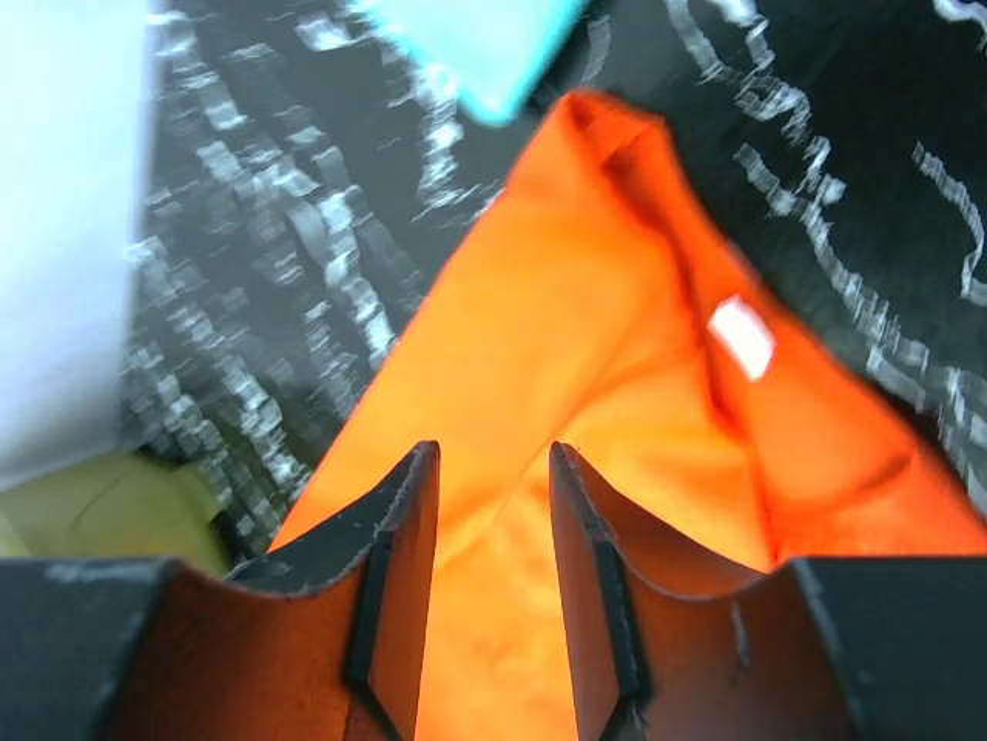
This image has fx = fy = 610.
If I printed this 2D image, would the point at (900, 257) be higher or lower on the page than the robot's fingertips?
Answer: higher
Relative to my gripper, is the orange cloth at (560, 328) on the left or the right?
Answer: right
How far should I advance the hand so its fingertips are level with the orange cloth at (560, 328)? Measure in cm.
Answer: 10.4
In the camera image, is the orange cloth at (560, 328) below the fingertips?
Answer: no
